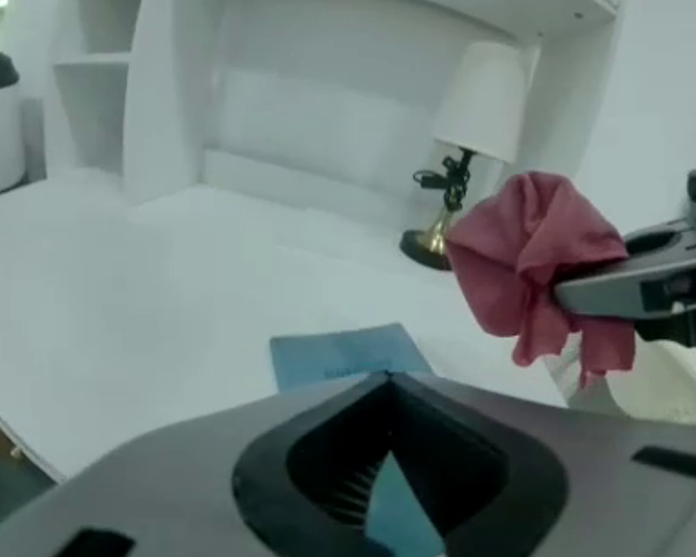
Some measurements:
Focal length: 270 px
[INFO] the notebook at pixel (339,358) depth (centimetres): 27.1
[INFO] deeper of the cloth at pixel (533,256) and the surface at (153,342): surface at (153,342)
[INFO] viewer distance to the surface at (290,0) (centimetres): 41.6
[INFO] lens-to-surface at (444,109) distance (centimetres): 36.2
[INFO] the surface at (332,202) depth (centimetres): 61.6
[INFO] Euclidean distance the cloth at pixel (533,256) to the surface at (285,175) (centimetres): 57.4
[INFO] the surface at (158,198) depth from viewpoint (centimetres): 49.5
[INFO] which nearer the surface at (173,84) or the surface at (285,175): surface at (173,84)
